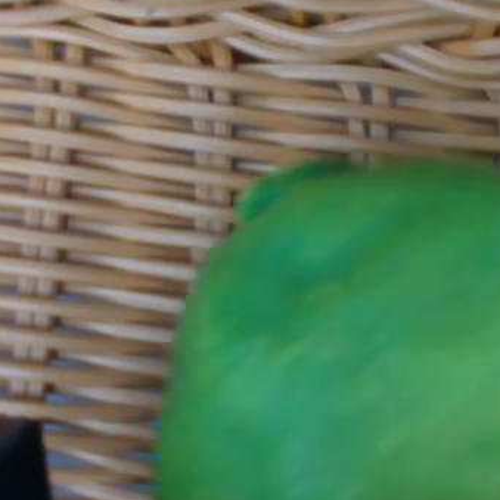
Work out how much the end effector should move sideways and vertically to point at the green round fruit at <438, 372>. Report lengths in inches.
Right 0.2 inches and up 1.0 inches.
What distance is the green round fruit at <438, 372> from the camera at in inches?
3.7 inches.
